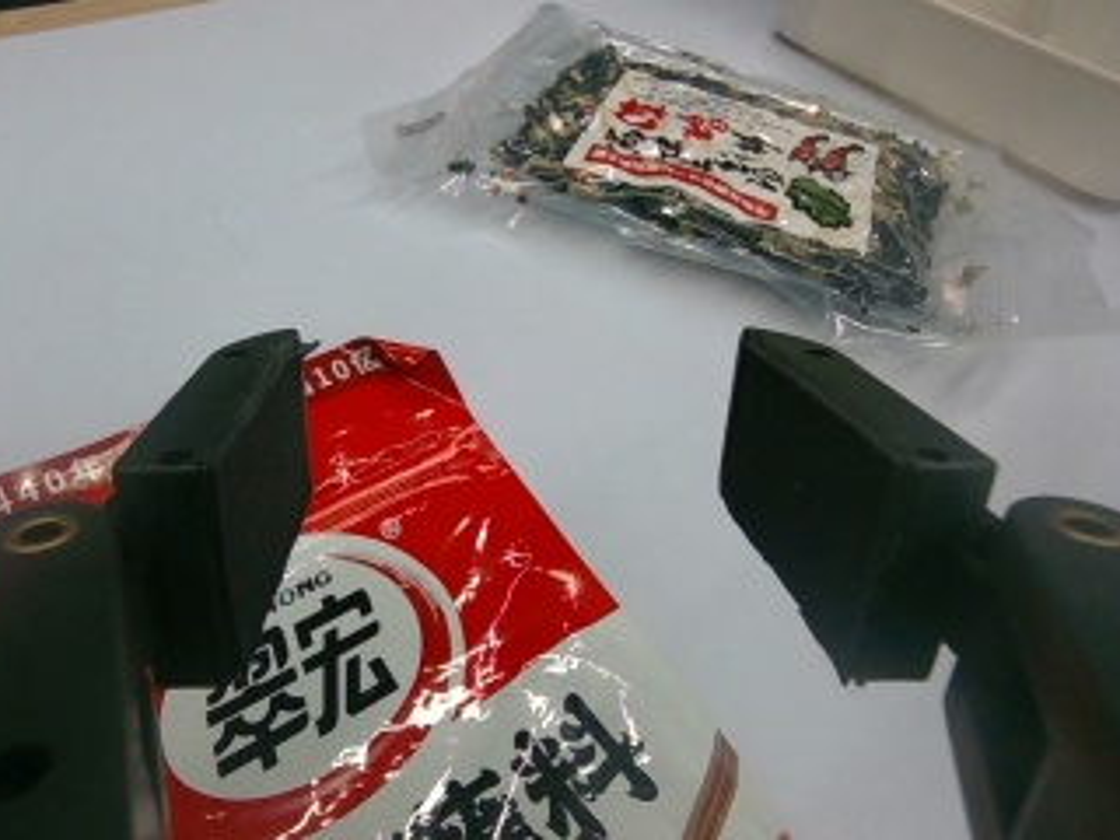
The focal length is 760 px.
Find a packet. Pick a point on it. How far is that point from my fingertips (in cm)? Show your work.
Where the fingertips would meet: at (505, 387), depth ≈ 10.8 cm
Packet: at (600, 124), depth ≈ 32.2 cm
Forward = object depth - fingertip depth = 32.2 - 10.8 = 21.4 cm
Right of the fingertips ≈ 5.0 cm
Down from the fingertips ≈ -12.1 cm
Total distance = √(forward² + right² + down²) = √(21.4² + 5.0² + (-12.1)²) = 25.1 cm
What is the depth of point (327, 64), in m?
0.364
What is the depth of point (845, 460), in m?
0.084
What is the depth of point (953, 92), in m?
0.373
